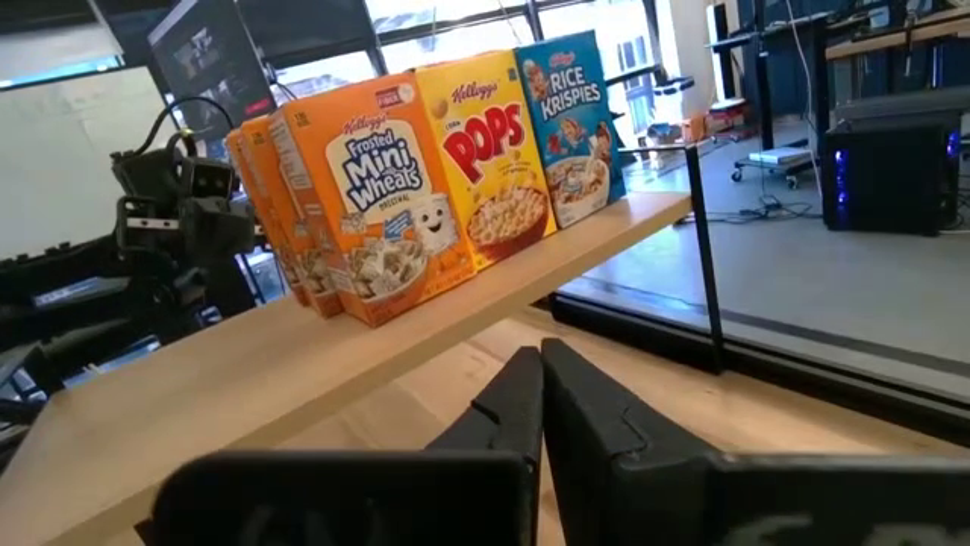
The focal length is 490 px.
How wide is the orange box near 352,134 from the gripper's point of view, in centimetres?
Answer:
Somewhere near 7.6 centimetres.
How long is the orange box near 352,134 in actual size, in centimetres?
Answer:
Maybe 12.0 centimetres.
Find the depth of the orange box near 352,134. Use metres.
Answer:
0.252 metres or so.
